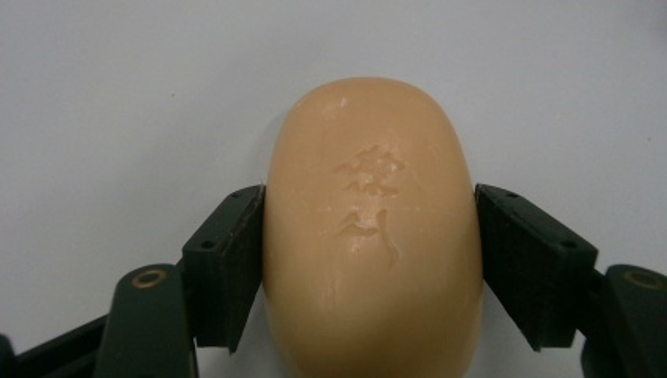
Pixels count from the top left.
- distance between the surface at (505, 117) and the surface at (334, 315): 9.7 cm
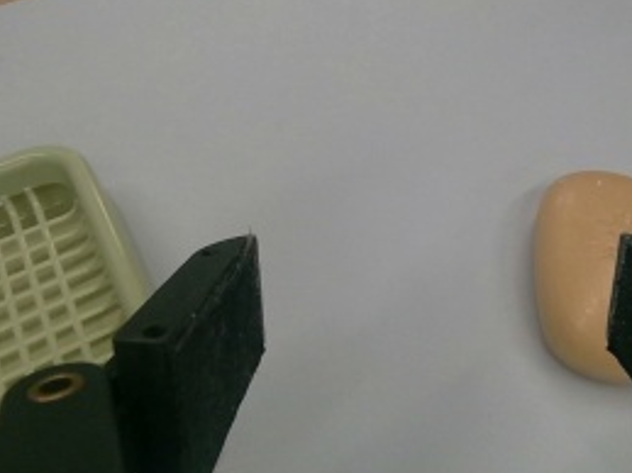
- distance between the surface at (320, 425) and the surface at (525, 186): 13.9 cm
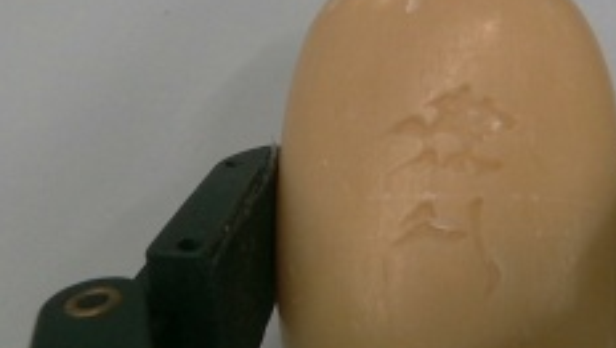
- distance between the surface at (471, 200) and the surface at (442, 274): 1.0 cm
